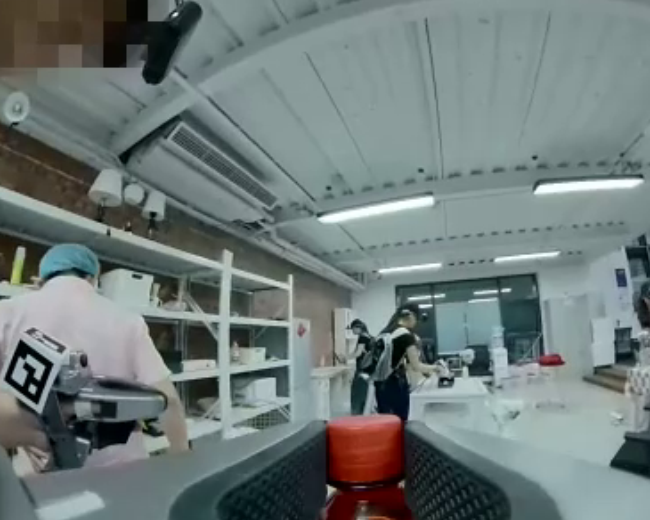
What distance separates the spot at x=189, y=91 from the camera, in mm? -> Around 1500 millimetres.
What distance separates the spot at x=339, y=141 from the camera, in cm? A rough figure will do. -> Roughly 230 centimetres.
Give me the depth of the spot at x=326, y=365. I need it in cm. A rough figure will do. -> 507 centimetres from the camera.
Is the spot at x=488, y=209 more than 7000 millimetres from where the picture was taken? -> No.
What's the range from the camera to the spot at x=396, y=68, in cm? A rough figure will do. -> Around 155 centimetres.
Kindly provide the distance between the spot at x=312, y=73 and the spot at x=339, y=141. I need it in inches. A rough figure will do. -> Straight line: 28 inches.
